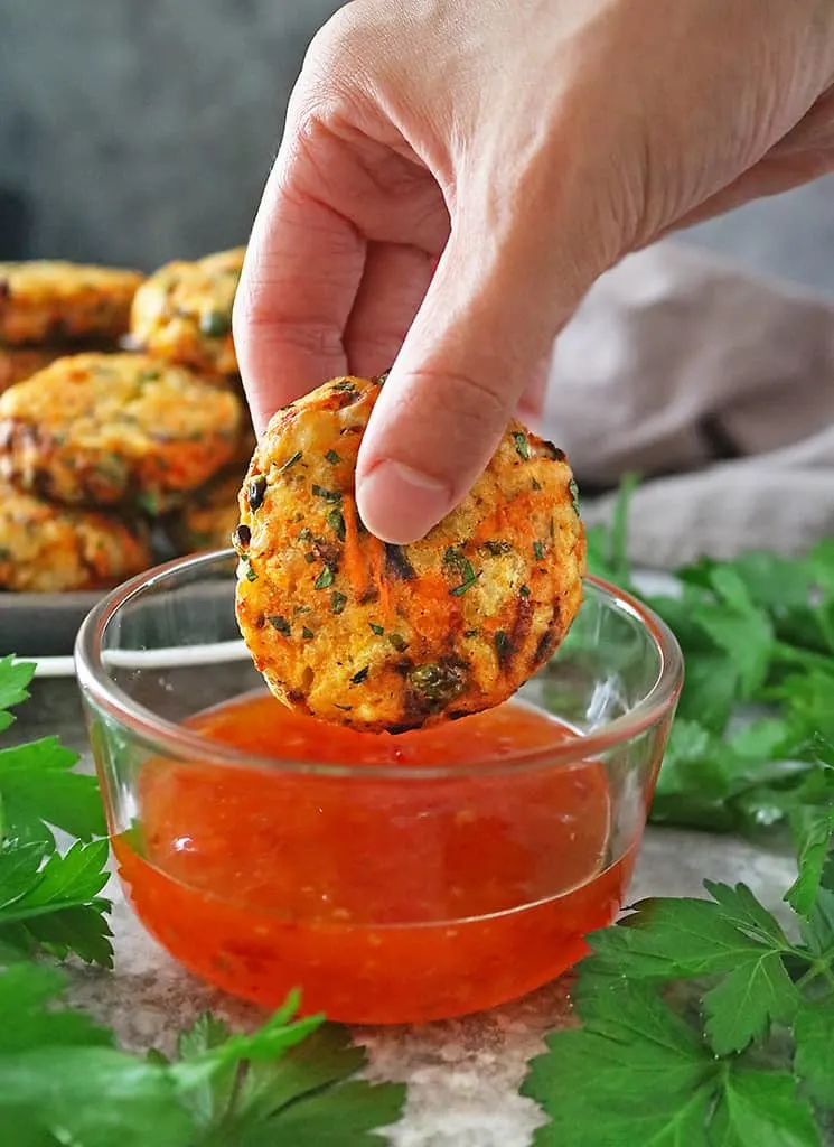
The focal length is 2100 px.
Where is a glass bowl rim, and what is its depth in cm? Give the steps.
Position in the image: (244, 759)
Endpoints: (80, 681), (671, 709)
Apparent size = sqrt((671 - 80)^2 + (709 - 681)^2) = 592 px
Physical size: about 9.6 cm
Depth = focal length * physical size / apparent size = 2100 * 9.6 / 592 = 34.1 cm
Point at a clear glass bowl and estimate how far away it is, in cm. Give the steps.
Position in the image: (369, 812)
Endpoints: (103, 780), (639, 840)
Apparent size = sqrt((639 - 103)^2 + (840 - 780)^2) = 539 px
Physical size: about 8.8 cm
Depth = focal length * physical size / apparent size = 2100 * 8.8 / 539 = 34.3 cm
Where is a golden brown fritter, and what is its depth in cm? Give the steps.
Position in the image: (400, 595)
Endpoints: (235, 543), (579, 606)
Apparent size = sqrt((579 - 235)^2 + (606 - 543)^2) = 350 px
Physical size: about 5.6 cm
Depth = focal length * physical size / apparent size = 2100 * 5.6 / 350 = 33.6 cm
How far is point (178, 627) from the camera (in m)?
0.417
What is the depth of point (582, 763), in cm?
33.0
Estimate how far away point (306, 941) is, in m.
0.331
